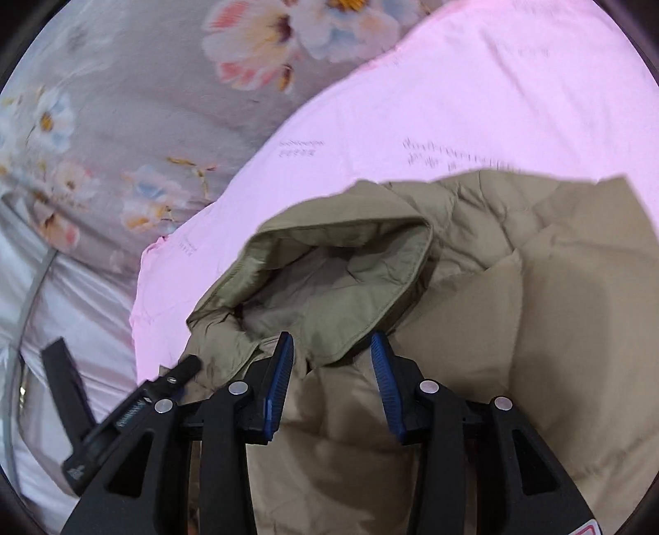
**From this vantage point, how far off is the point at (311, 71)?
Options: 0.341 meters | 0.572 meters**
0.341 meters

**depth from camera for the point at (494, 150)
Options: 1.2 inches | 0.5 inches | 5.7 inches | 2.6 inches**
5.7 inches

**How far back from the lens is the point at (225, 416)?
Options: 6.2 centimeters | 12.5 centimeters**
6.2 centimeters

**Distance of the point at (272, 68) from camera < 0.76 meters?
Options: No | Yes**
Yes

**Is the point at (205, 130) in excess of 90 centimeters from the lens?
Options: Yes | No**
No

